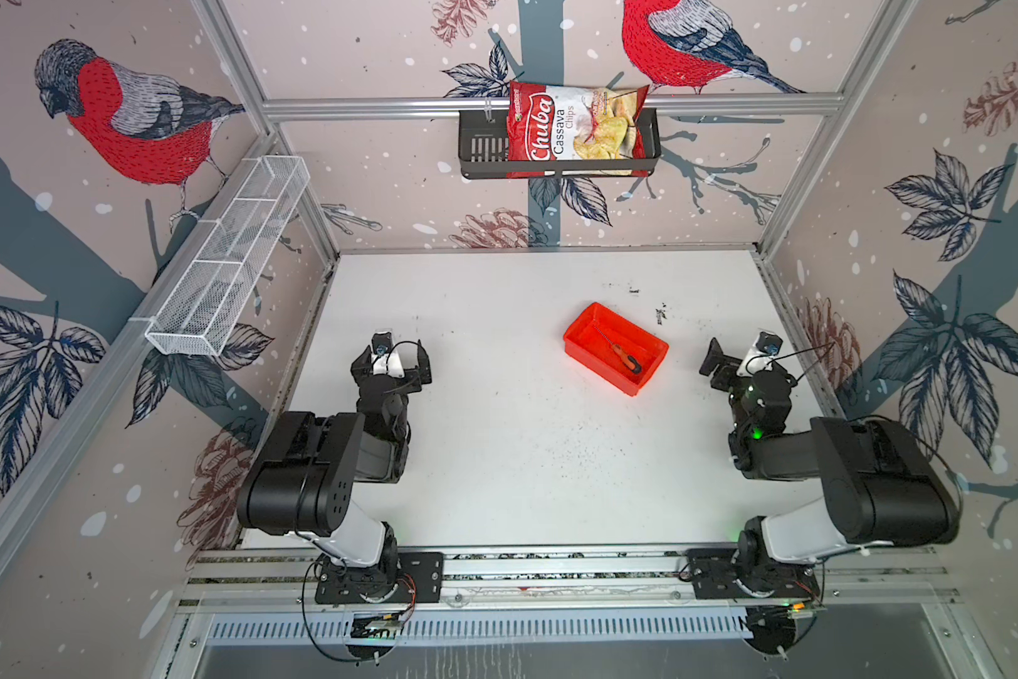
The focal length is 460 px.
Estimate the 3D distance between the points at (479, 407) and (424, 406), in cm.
11.5
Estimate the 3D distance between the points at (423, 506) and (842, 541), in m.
0.641
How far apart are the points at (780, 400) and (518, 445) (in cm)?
47.2
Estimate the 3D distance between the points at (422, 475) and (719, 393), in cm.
63.3
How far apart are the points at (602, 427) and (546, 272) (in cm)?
44.5
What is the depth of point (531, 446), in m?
0.902
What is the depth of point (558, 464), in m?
0.869
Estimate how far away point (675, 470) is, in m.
0.891
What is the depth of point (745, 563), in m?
0.687
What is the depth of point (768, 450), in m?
0.661
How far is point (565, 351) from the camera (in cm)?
102.2
